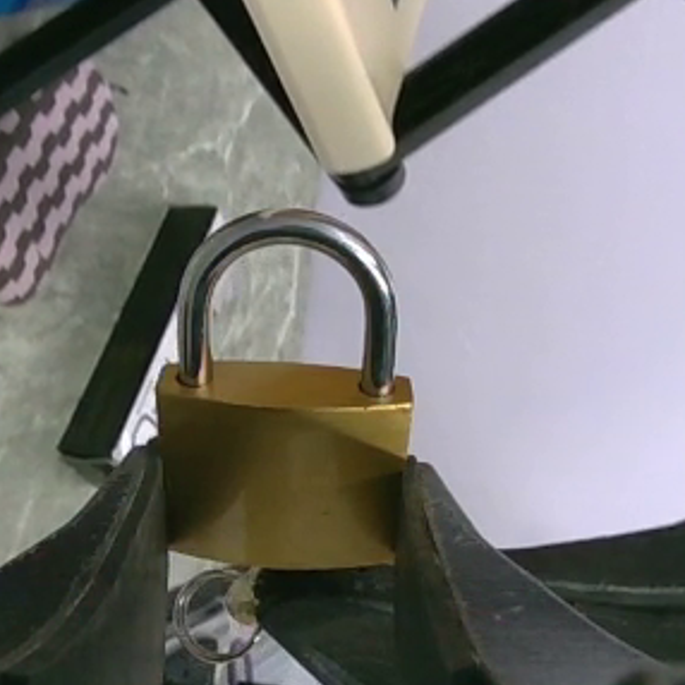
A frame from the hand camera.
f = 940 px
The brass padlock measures 0.04m across.
